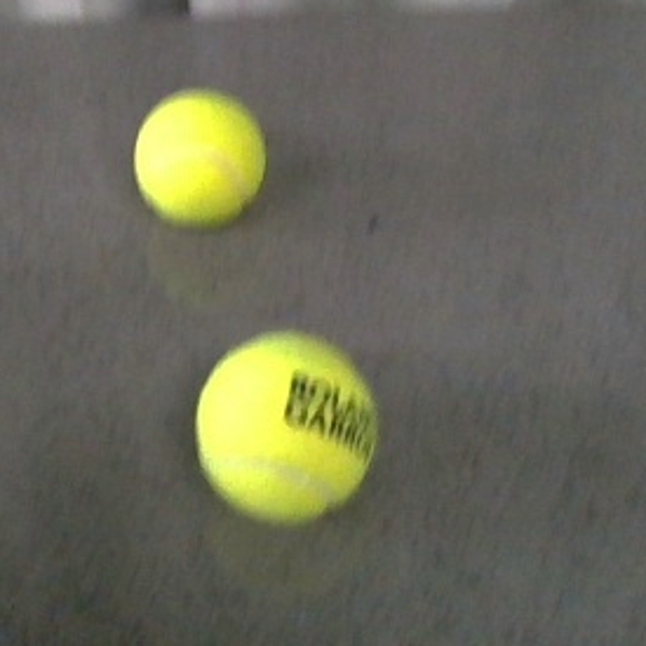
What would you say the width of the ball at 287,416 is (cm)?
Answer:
6.8
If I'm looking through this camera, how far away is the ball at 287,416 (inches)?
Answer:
13.1
